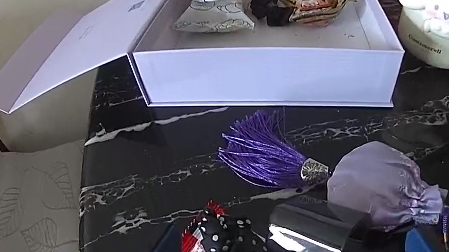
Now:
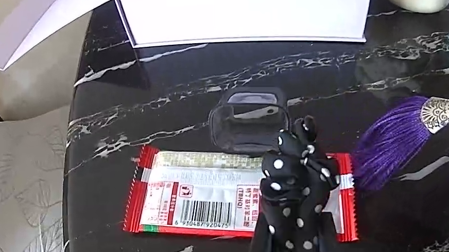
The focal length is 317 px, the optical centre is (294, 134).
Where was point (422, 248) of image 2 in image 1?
out of view
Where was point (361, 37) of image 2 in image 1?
[389, 102]
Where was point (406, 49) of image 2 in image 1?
[433, 113]
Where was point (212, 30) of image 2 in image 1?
[232, 93]
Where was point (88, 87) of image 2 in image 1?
[101, 149]
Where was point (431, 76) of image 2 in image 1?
out of view
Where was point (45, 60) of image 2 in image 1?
[52, 94]
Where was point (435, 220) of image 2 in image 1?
out of view
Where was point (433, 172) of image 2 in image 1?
out of view
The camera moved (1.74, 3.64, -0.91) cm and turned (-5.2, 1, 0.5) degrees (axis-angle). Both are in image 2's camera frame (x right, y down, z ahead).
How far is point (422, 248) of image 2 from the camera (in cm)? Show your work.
Match in image 1: out of view, so can't triangulate
Depth by eye ≈ 17.3 cm
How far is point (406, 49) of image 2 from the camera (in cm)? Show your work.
Match in image 1: (433, 113)
Lens distortion: too large to triangulate
Depth by eye ≈ 28.7 cm
